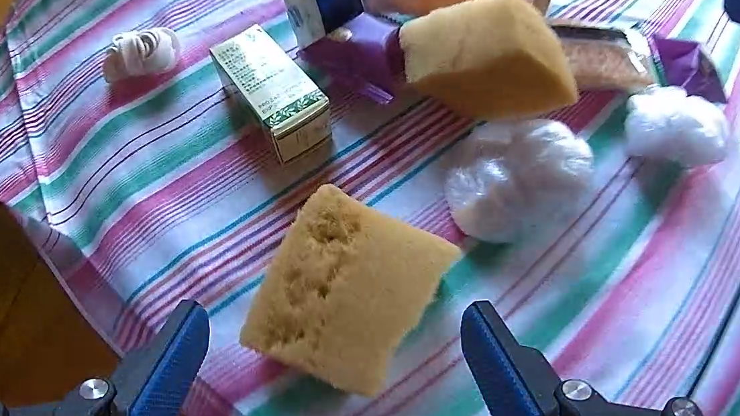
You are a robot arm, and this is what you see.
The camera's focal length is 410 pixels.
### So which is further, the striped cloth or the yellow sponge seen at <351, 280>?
the striped cloth

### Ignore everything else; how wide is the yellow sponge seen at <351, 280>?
59 millimetres

